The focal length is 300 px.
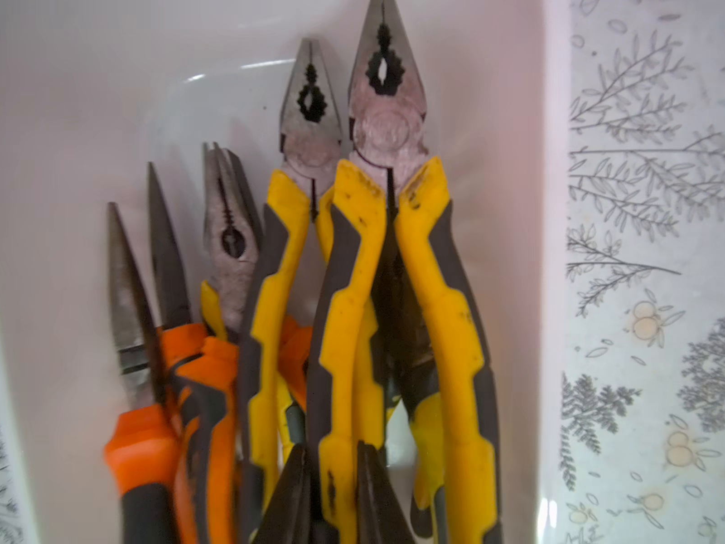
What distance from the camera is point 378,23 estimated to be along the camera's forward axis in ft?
0.306

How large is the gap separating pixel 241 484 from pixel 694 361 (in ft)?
0.630

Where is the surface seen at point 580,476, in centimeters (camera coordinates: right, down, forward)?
(10.4, 9.1, 14.8)

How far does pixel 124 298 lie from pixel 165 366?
30 millimetres

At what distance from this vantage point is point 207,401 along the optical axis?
97 millimetres

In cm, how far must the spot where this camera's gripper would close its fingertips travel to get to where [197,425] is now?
4.8

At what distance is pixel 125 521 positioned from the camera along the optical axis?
0.291ft

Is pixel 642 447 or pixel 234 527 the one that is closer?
pixel 234 527

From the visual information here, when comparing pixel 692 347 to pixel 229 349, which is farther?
pixel 692 347

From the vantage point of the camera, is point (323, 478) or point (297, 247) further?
point (297, 247)

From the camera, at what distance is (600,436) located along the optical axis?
146 mm

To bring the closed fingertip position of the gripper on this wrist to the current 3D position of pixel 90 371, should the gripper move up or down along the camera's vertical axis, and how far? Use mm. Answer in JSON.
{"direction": "up", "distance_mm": 18}

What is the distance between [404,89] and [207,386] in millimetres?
108

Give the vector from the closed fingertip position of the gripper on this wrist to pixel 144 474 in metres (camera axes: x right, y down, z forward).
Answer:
(-0.066, 0.009, 0.000)

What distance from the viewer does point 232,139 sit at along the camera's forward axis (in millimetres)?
130

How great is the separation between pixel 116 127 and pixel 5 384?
93 mm

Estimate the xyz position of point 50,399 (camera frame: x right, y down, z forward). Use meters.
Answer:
(-0.108, 0.041, 0.097)

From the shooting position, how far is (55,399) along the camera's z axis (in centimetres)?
9.8

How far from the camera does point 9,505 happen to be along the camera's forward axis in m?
0.160

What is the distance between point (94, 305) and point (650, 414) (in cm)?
24.4

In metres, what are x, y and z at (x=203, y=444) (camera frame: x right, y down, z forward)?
(-0.050, 0.051, 0.092)

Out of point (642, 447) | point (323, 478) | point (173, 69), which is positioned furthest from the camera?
point (642, 447)

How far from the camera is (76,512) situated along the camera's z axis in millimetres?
100

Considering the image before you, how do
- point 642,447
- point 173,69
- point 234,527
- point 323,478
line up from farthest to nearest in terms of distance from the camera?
point 642,447
point 173,69
point 234,527
point 323,478

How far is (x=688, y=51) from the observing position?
0.131 metres

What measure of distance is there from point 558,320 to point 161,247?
176 millimetres

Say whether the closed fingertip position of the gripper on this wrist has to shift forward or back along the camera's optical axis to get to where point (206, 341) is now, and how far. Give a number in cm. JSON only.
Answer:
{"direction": "forward", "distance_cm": 1.8}
